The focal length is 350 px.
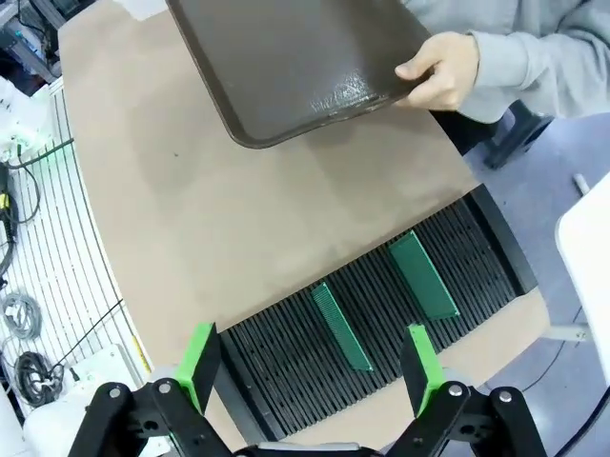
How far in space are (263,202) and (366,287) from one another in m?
0.199

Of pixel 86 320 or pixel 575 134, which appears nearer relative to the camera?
pixel 86 320

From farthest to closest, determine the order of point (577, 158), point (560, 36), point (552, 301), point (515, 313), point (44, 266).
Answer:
1. point (577, 158)
2. point (552, 301)
3. point (44, 266)
4. point (515, 313)
5. point (560, 36)

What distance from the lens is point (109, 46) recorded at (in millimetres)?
597

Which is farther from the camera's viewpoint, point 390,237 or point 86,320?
point 86,320

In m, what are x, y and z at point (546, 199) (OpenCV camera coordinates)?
(1.176, -0.183, 1.366)

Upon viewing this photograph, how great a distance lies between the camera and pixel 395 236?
482 mm

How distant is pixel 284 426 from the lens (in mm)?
430

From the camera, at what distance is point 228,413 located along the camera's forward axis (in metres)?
0.453

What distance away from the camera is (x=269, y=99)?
348 mm

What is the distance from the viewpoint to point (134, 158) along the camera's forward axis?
0.539 m

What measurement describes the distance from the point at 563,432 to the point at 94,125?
7.073 ft

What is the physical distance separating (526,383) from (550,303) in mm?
385

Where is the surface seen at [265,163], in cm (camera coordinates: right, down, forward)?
(-6.2, -11.6, 52.7)

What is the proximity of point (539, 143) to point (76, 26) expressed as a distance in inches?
77.73

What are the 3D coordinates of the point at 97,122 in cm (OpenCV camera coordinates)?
(-40.7, -22.6, 55.8)

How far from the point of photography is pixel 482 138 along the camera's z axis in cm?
63.0

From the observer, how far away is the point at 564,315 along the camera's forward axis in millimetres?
1262

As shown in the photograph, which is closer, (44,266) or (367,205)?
(367,205)

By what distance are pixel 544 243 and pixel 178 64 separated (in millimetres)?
1607

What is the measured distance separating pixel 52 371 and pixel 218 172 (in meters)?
0.608

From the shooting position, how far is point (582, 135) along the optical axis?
1423 millimetres

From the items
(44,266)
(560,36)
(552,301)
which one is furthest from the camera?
(552,301)
